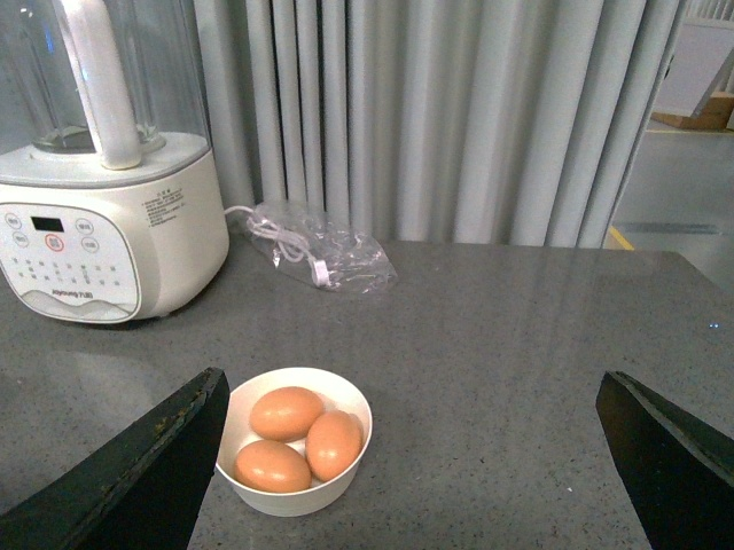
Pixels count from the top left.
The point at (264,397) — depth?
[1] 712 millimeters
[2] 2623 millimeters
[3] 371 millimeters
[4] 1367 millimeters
[3] 371 millimeters

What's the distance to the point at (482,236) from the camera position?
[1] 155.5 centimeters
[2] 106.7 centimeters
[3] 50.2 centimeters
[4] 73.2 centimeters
[4] 73.2 centimeters

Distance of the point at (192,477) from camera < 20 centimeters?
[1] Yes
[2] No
[1] Yes

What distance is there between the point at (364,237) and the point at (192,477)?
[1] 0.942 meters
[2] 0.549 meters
[2] 0.549 meters

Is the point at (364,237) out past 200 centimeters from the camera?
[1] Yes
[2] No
[2] No

